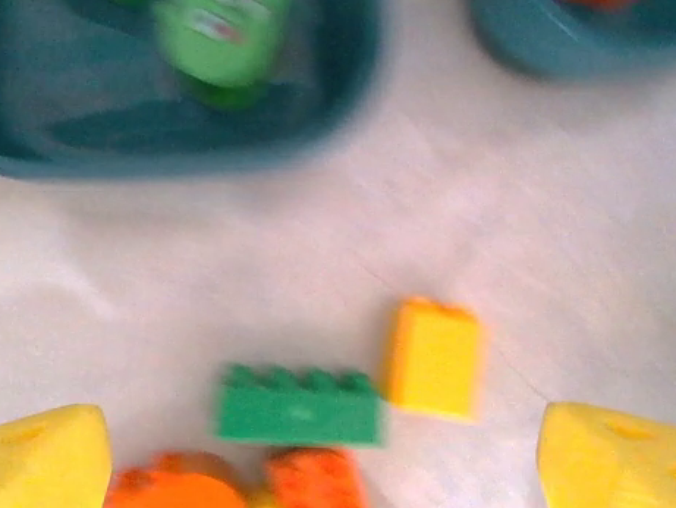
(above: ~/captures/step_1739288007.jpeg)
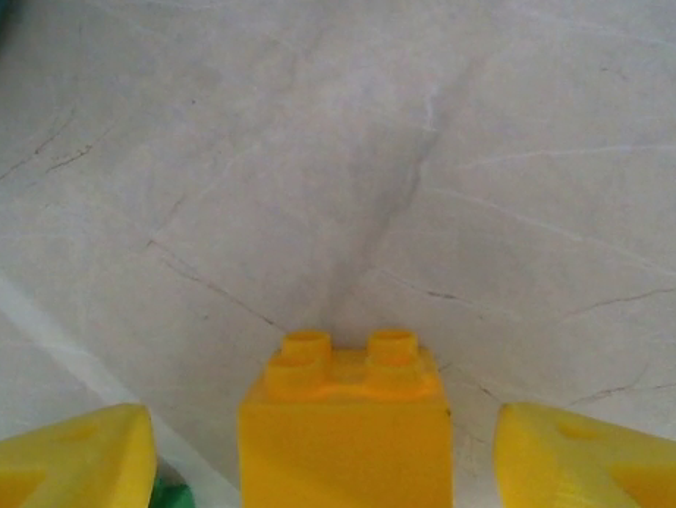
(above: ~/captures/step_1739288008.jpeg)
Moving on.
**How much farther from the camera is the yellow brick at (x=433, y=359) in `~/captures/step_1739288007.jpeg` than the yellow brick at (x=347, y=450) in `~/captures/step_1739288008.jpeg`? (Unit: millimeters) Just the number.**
139

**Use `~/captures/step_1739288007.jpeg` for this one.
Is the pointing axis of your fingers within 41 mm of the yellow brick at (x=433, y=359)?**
no

